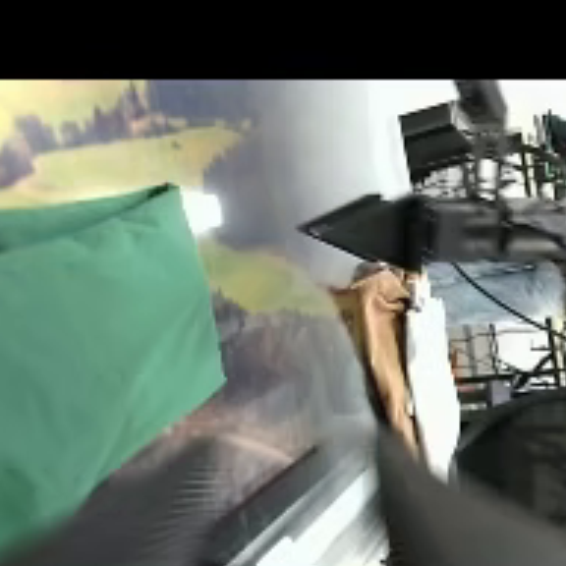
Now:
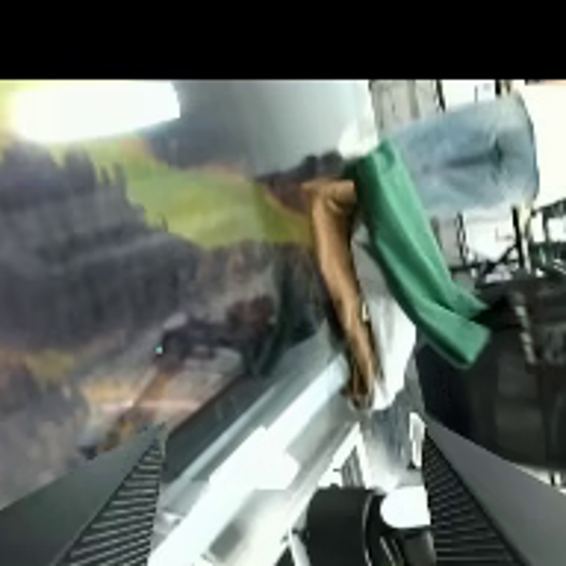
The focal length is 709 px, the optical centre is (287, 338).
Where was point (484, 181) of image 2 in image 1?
[518, 291]
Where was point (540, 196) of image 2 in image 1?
out of view
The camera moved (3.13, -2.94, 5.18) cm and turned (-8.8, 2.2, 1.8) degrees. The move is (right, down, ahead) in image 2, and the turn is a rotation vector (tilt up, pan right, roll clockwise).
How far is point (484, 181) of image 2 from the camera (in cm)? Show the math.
Match in image 1: (518, 291)
Lens distortion: small
With the camera's turn undone = (518, 291) rotated by (8.8, -2.2, -1.8) degrees = (490, 174)
Disparity in y = 174 - 181 = -7 px, too small to triangulate
Estimated depth: about 216.6 cm
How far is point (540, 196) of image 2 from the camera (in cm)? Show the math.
Match in image 1: out of view, so can't triangulate
Estimated depth: about 217.0 cm
